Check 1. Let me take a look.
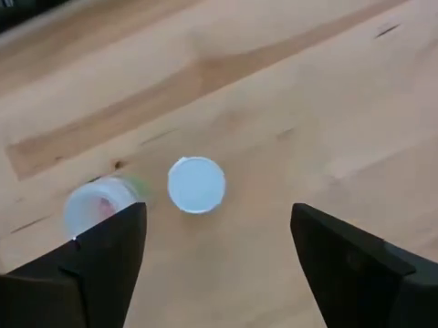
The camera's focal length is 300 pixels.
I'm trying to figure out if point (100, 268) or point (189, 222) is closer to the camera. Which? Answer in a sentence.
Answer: Between point (100, 268) and point (189, 222), the one more in the foreground is point (100, 268).
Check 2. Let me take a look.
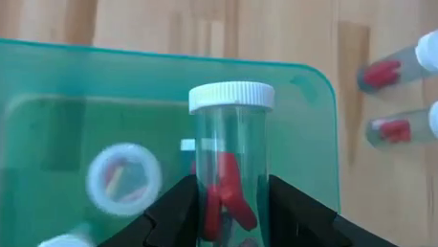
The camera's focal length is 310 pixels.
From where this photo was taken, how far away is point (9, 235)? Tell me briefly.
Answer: In camera coordinates, point (9, 235) has a depth of 6.8in.
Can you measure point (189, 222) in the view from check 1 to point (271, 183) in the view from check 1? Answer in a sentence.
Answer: The real-world distance between point (189, 222) in the view from check 1 and point (271, 183) in the view from check 1 is approximately 2.4in.
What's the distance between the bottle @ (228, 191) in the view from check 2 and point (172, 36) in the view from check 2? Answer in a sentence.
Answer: The distance of the bottle @ (228, 191) in the view from check 2 from point (172, 36) in the view from check 2 is about 6.3in.
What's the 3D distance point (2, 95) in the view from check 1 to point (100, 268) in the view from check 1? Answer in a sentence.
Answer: Point (2, 95) in the view from check 1 and point (100, 268) in the view from check 1 sit about 7.5in from each other.
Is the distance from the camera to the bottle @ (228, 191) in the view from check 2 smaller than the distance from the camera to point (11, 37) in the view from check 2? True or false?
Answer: true
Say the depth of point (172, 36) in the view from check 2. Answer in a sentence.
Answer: The z-distance from the camera to point (172, 36) in the view from check 2 is 8.7in.
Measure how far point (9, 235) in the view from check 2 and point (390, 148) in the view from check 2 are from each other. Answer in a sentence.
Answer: From point (9, 235) in the view from check 2 to point (390, 148) in the view from check 2 it is 11.1in.
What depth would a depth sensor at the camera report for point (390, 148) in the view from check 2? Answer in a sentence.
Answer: The depth at point (390, 148) in the view from check 2 is 10.1in.
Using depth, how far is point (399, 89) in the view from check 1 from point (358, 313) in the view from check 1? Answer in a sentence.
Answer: Point (358, 313) in the view from check 1 lies at a distance from point (399, 89) in the view from check 1 of about 7.2in.
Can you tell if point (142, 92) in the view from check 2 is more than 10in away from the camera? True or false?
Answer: false
